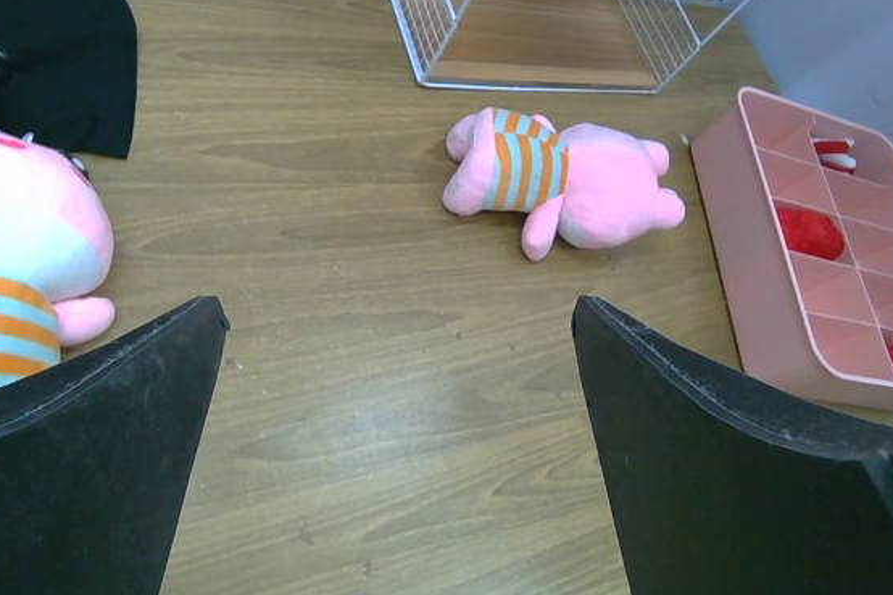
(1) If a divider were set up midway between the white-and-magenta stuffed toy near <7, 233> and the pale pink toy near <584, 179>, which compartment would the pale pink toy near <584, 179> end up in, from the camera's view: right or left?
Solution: Right
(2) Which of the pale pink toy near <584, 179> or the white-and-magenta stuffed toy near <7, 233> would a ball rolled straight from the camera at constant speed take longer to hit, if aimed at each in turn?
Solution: The pale pink toy
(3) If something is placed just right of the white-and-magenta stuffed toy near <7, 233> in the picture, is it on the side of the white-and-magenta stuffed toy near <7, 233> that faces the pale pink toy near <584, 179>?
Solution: Yes
